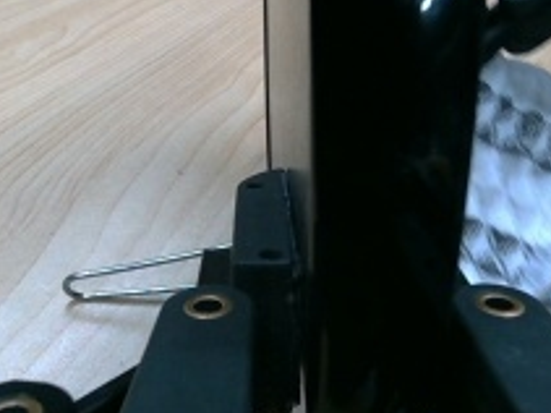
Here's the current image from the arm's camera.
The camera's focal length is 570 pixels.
pixel x=319, y=296 camera distance - 2.7 in.
pixel x=466, y=411 distance from lens - 2.9 in.
distance from camera to pixel x=534, y=309 - 3.0 in.
closer: pixel x=66, y=197 or pixel x=231, y=335 - Pixel x=231, y=335.
extra depth of pixel x=160, y=215 over pixel x=416, y=186 - 6.7 in.
pixel x=466, y=411 / pixel x=416, y=186 distance - 1.3 in.
pixel x=66, y=197 distance from pixel x=319, y=296 - 7.4 in.
